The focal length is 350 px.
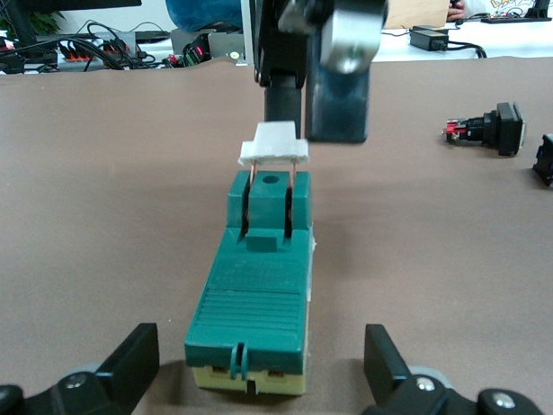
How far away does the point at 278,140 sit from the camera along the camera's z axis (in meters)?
0.20

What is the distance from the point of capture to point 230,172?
30.1cm

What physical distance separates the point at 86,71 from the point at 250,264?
0.75m

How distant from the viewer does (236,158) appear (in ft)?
1.06

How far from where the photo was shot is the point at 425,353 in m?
0.15

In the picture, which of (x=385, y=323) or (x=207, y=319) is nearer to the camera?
(x=207, y=319)

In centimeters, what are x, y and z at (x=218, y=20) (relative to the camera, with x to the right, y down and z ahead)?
(-12.5, -40.6, 75.9)

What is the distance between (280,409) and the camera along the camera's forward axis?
0.13 metres

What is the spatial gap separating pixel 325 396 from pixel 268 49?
0.18 metres

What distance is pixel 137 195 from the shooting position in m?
0.28

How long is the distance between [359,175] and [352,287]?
0.13 metres

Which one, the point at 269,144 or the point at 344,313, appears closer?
the point at 344,313

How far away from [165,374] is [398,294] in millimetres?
116

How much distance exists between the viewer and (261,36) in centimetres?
20.0

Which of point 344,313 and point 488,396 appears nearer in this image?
point 488,396

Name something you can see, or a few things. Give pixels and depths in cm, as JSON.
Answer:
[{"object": "white toggle", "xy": [274, 144], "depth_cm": 19.7}]

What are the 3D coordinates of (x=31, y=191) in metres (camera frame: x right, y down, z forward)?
(-0.202, -0.013, 0.289)

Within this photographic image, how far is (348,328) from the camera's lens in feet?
0.53
